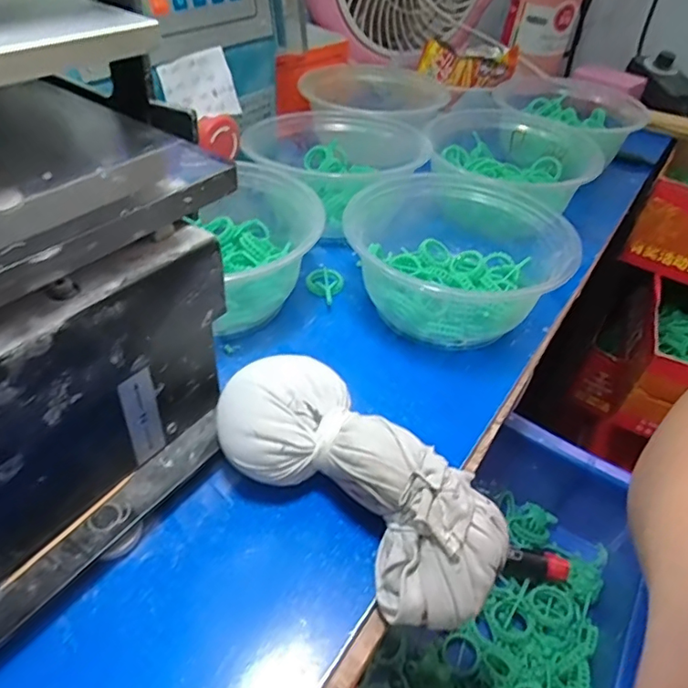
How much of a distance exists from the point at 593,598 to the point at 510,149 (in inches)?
14.39

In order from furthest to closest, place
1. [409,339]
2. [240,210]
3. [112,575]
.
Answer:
[240,210]
[409,339]
[112,575]

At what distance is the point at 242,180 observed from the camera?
1.208 ft

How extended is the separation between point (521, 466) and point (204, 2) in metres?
0.376

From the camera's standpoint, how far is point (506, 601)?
0.347 m

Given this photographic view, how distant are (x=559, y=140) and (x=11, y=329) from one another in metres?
0.423

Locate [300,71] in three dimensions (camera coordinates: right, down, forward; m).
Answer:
(-0.039, -0.247, 0.493)

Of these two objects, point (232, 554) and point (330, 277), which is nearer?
point (232, 554)

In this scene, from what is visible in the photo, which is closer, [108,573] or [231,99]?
[108,573]

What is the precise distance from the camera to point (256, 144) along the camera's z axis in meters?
0.445

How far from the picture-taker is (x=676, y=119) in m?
0.592

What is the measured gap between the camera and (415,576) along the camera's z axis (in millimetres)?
212

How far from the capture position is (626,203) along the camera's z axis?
0.513 m

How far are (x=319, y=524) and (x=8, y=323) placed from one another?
0.484 ft

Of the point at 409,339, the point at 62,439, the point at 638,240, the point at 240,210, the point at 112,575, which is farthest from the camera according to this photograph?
the point at 638,240

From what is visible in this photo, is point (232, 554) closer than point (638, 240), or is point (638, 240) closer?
point (232, 554)

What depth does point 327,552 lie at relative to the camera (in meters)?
0.234

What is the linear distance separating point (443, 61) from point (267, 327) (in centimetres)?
35.7

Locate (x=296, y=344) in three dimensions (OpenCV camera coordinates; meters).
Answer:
(-0.029, 0.000, 0.326)

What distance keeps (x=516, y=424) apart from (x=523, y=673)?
0.148 m

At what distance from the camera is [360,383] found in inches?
12.05

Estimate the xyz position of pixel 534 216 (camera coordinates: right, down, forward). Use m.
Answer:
(0.123, -0.082, 0.350)

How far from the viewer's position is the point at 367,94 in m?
0.561
